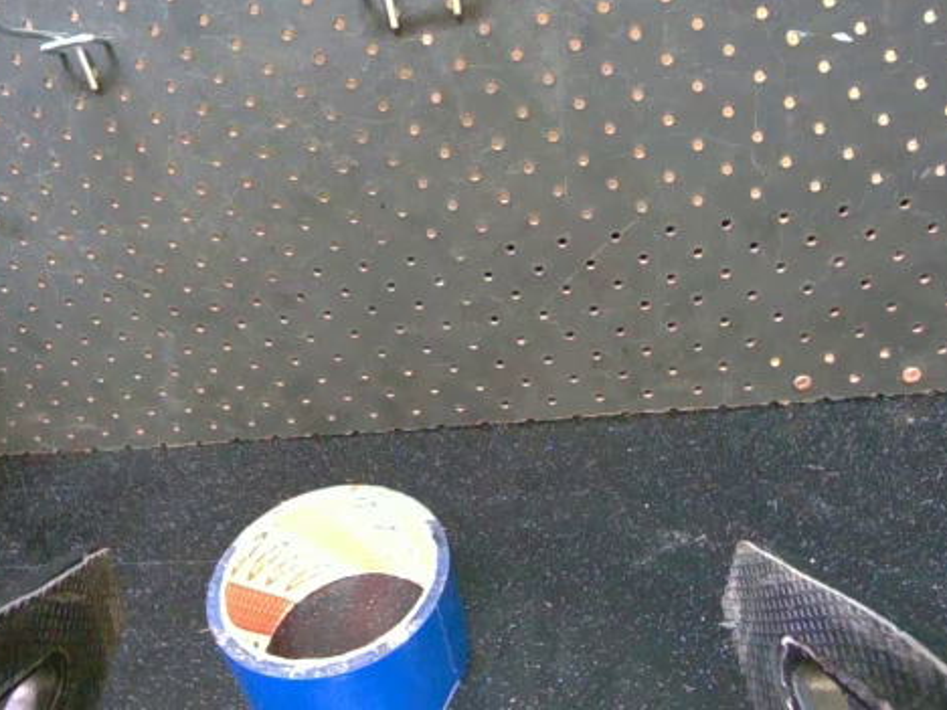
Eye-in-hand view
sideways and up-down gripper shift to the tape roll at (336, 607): left 40 mm; down 160 mm
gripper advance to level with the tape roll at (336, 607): 126 mm
